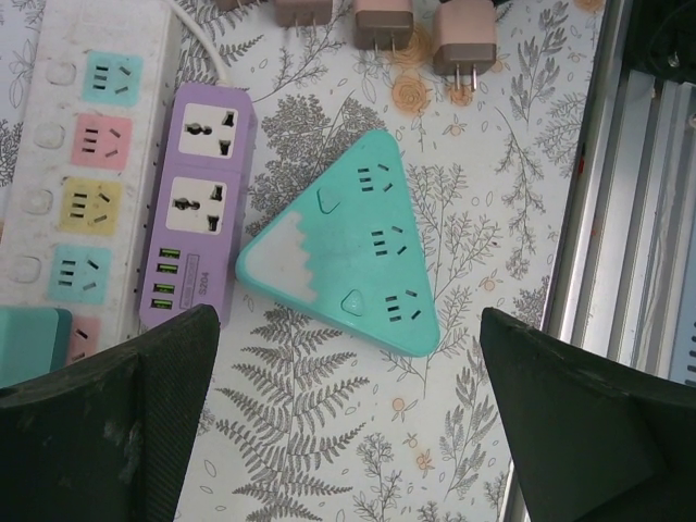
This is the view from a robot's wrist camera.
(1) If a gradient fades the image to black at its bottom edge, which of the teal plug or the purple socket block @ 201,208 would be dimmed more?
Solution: the teal plug
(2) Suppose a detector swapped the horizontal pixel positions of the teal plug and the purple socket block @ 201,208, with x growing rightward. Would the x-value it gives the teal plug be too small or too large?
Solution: too large
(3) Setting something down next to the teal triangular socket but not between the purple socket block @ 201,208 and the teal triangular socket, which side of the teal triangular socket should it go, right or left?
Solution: right
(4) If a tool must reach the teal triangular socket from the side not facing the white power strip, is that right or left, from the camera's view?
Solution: right
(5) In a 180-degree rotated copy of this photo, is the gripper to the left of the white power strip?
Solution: yes
